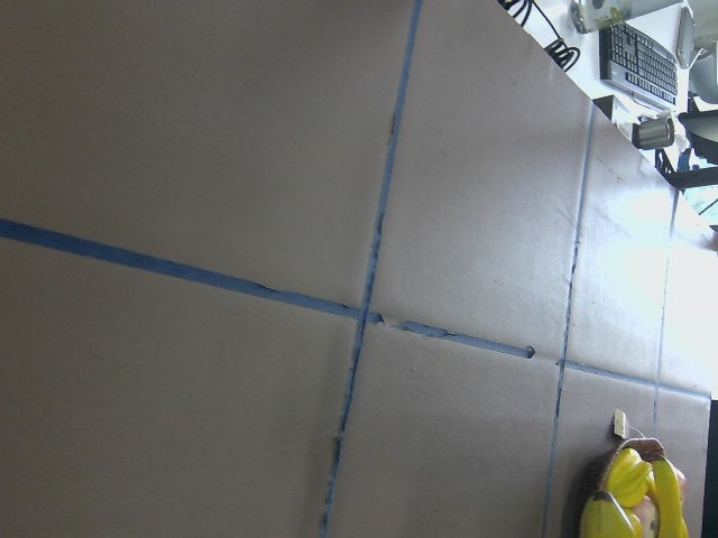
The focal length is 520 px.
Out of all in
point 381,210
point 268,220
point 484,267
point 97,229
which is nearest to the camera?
point 97,229

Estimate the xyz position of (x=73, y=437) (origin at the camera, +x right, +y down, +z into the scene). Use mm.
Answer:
(-168, 97, 305)

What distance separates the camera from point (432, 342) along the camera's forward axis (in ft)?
1.744

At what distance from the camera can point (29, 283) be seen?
0.291m

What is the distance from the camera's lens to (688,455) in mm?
1130

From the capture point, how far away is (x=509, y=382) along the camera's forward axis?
0.631m

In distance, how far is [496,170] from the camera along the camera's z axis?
61.4 cm

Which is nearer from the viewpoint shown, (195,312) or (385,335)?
(195,312)

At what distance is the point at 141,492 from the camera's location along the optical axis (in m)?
0.332

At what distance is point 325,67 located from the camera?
0.437 meters

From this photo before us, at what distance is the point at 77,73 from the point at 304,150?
0.168 meters

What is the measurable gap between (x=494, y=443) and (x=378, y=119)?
389mm

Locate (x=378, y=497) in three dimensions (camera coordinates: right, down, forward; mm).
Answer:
(17, 206, 478)

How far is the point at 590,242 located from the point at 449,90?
0.377m

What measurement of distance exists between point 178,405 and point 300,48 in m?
0.287

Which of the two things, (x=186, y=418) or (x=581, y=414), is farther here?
(x=581, y=414)

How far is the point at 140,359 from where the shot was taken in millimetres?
332

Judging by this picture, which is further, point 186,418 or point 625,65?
point 625,65

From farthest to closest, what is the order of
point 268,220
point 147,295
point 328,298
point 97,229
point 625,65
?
point 625,65
point 328,298
point 268,220
point 147,295
point 97,229

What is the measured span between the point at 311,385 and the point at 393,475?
140mm

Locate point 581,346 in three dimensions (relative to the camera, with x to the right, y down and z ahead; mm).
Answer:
(326, 110, 766)

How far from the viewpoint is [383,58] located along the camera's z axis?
48.4cm

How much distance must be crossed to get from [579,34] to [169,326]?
95.6cm
